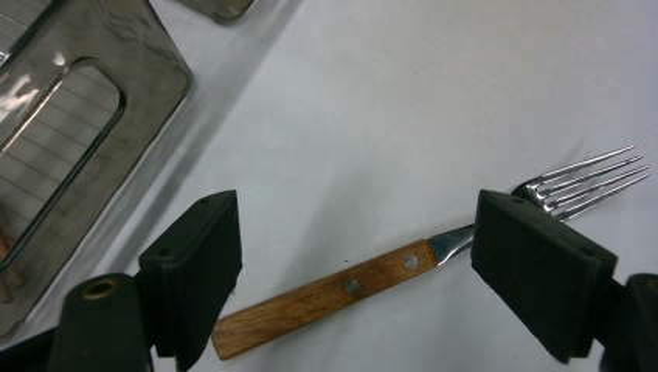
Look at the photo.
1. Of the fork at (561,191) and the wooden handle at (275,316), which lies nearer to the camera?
The wooden handle.
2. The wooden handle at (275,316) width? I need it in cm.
Approx. 1.4 centimetres.
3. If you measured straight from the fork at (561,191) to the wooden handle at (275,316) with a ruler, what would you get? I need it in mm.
Approx. 147 millimetres.
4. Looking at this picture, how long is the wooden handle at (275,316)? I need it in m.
Approx. 0.097 metres.
